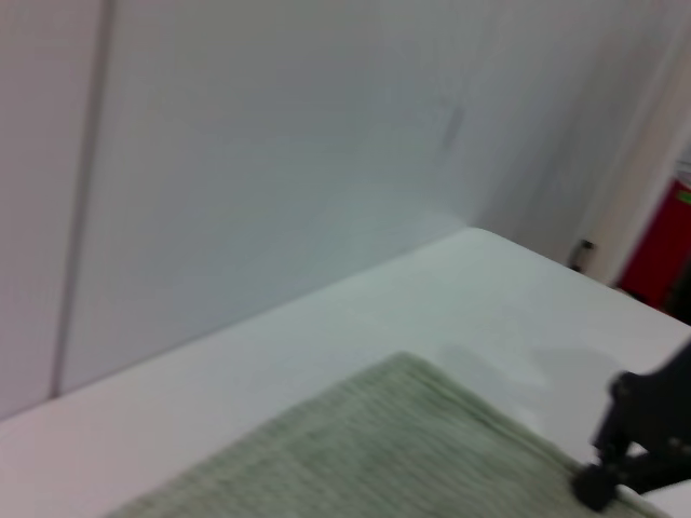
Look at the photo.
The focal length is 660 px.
What's the z-distance of pixel x=253, y=116 from the camera, in inches?
=> 14.7 inches
What's the z-distance of pixel x=659, y=23 from the camera, in inches?
=> 37.4 inches
What's the z-distance of pixel x=119, y=139 from the camera, in inches?
=> 12.2 inches
What's the z-distance of pixel x=122, y=239 from the camera, in inches?
=> 13.6 inches
What's the z-distance of pixel x=162, y=383 from the camera, in inches?
=> 15.8 inches
What's the z-distance of pixel x=550, y=113 from the camera, in inches?
=> 30.8 inches
i need the depth for pixel x=64, y=398
[inches]
=> 14.5 inches
